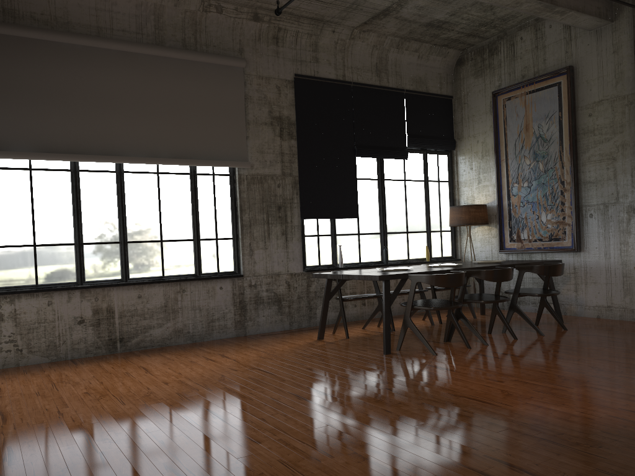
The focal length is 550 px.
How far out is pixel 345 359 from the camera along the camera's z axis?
6708 millimetres

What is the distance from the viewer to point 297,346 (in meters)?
7.80

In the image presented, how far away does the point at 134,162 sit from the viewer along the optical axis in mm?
7941

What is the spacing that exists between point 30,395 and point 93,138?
3.72 meters

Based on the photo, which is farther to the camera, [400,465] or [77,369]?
[77,369]

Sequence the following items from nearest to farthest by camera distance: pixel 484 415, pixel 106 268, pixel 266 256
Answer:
pixel 484 415
pixel 106 268
pixel 266 256

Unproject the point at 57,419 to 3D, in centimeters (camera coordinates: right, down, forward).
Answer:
(-225, 142, 477)

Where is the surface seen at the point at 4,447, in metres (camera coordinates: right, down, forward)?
(-2.34, 1.44, 4.12)

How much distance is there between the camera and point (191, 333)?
27.9ft

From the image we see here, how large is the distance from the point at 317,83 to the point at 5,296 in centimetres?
601

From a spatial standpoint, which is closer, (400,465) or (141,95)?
(400,465)

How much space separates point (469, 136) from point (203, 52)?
5610 mm

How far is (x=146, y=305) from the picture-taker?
8.14 m

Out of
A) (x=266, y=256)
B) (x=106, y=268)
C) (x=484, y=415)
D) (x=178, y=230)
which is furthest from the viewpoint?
(x=266, y=256)

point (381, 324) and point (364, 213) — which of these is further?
point (364, 213)

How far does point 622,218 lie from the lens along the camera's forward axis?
8.63 metres

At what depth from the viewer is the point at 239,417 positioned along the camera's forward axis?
4589 millimetres

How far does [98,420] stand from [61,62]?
205 inches

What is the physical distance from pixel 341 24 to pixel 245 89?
2.17 meters

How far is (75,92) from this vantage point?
7.64m

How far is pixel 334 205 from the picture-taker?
9.93 metres

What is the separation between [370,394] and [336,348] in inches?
93.8

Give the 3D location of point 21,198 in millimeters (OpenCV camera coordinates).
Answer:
(-3985, -769, 7398)
